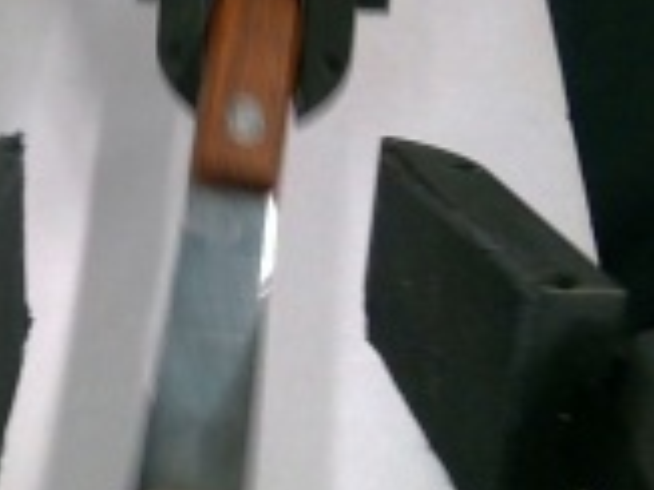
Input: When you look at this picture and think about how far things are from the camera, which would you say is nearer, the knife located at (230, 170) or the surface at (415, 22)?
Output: The knife located at (230, 170).
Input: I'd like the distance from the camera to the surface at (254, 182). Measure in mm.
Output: About 120 mm.
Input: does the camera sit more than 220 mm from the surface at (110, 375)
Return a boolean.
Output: False
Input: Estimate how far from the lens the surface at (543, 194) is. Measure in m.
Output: About 0.194 m.
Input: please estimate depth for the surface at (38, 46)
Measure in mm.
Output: About 180 mm.
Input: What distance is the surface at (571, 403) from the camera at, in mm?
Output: About 77 mm.
